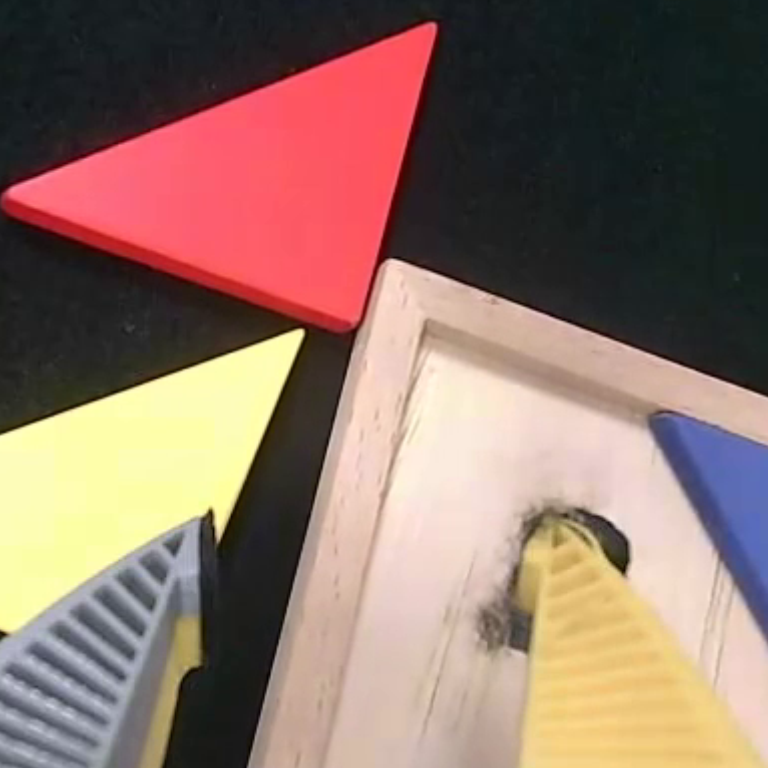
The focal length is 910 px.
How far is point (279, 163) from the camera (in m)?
0.17
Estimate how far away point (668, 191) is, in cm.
19.3
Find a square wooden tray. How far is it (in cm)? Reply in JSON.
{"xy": [486, 412], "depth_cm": 17.4}
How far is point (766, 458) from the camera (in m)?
0.18
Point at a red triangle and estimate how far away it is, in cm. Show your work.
Pixel: (253, 197)
Edges: (215, 106), (297, 317)
Size in pixels = √((297 − 215)² + (317 − 106)²) = 226 px
Actual size ≈ 4.1 cm
Depth = focal length × actual size ÷ size in pixels = 910 × 4.1 ÷ 226 = 16.5 cm
